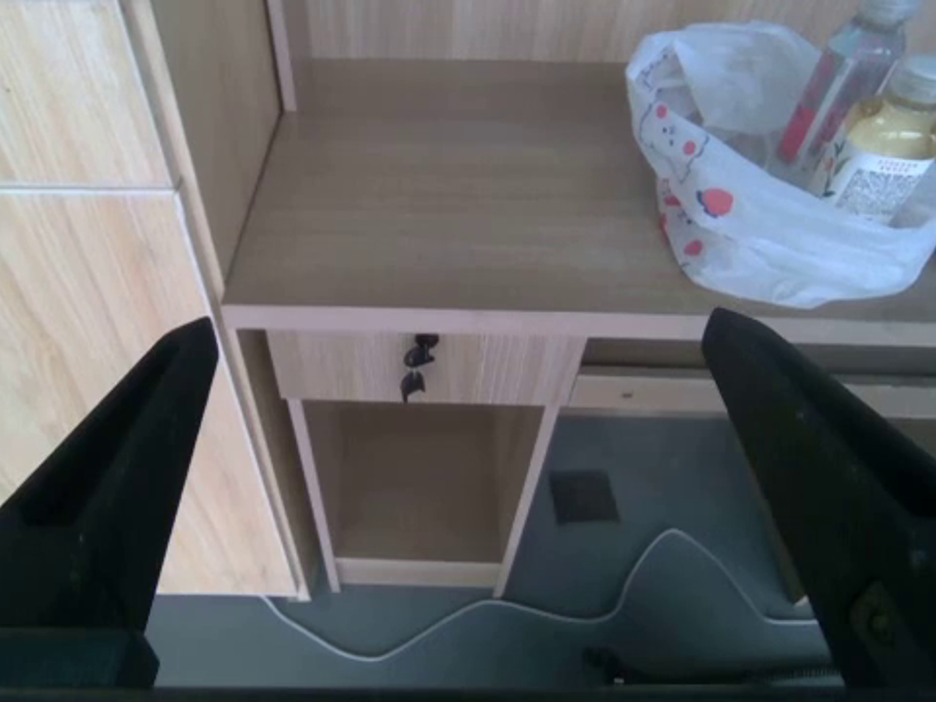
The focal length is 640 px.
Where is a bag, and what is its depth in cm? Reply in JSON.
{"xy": [769, 244], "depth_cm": 51.6}
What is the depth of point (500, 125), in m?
0.726
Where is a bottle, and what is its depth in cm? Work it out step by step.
Pixel: (876, 162)
Edge pixels: (854, 108), (934, 159)
Size in pixels = √((934 - 854)² + (159 - 108)²) = 95 px
Actual size ≈ 6.9 cm
Distance = focal length · actual size / size in pixels = 640 · 6.9 / 95 = 46.5 cm
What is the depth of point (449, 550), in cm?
100.3
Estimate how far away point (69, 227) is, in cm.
47.9
